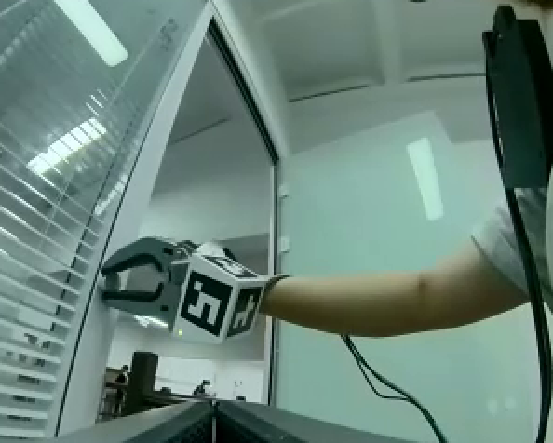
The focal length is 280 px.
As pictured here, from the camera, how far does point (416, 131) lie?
55.34 inches

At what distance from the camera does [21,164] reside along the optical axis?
9.92 inches

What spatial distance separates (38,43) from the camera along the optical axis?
0.286m

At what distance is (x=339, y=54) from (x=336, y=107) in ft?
1.549

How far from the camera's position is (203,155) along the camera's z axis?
9.309 feet

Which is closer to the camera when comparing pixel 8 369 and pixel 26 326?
pixel 8 369

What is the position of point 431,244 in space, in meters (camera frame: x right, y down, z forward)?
(0.611, 0.076, 1.086)

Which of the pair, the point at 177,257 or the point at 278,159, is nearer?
the point at 177,257

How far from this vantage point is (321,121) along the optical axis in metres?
2.586

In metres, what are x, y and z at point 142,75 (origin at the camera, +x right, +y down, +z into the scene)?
(-0.257, -0.309, 0.511)

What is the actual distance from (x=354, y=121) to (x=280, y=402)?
2261 millimetres

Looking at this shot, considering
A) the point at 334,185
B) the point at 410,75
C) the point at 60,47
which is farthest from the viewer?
the point at 410,75

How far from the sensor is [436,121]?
1390mm

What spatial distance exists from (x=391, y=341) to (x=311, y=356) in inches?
11.77

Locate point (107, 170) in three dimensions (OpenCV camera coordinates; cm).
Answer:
(-25.5, -8.7, 38.4)

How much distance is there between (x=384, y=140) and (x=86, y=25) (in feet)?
4.502

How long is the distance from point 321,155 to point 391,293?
132.3 centimetres

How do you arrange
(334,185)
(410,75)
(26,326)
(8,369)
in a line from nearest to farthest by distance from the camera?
(8,369) → (26,326) → (334,185) → (410,75)

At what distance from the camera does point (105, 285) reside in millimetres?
320

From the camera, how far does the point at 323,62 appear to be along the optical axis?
8.335ft

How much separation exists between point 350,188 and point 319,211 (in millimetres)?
184

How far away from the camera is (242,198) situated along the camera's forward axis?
7.755 feet
